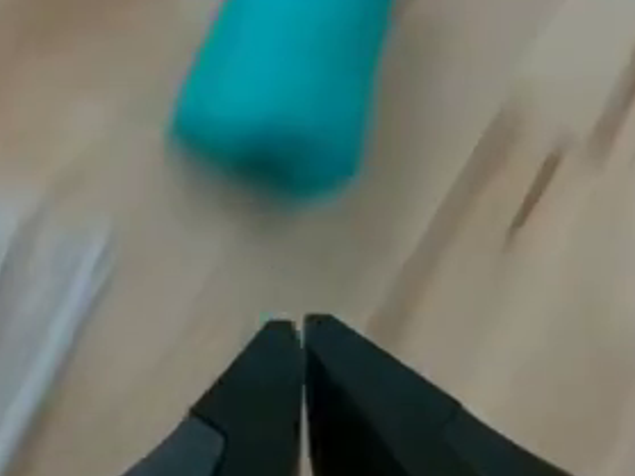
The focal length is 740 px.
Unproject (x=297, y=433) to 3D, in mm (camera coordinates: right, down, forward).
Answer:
(-2, 18, 70)

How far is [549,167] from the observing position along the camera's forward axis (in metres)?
0.25

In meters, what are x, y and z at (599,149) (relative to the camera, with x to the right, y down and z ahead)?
(0.095, -0.031, 0.264)

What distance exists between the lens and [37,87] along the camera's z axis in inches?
6.95

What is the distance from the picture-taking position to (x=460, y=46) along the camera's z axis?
24.5 cm

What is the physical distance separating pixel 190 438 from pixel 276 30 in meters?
0.13

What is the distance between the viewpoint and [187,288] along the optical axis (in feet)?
0.60

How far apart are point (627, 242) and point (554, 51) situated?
0.228 ft

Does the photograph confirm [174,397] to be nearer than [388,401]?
No

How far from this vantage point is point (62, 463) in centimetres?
16.2

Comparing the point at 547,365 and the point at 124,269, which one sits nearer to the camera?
the point at 124,269

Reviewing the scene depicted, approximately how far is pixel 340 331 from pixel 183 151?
0.350 feet

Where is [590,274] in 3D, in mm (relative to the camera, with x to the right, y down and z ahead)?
(86, 11, 249)

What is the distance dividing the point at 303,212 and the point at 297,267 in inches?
0.61

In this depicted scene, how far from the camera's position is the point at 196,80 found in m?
0.18

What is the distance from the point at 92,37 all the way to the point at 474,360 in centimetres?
14.0

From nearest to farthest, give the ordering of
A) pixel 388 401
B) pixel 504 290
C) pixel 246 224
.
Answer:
1. pixel 388 401
2. pixel 246 224
3. pixel 504 290

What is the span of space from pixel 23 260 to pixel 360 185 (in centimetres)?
9.6

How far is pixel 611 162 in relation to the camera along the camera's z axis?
265 mm

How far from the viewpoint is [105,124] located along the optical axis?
0.18 m

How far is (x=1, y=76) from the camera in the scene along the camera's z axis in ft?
0.57

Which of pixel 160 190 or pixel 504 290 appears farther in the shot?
pixel 504 290

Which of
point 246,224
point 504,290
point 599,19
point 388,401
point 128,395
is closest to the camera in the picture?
point 388,401
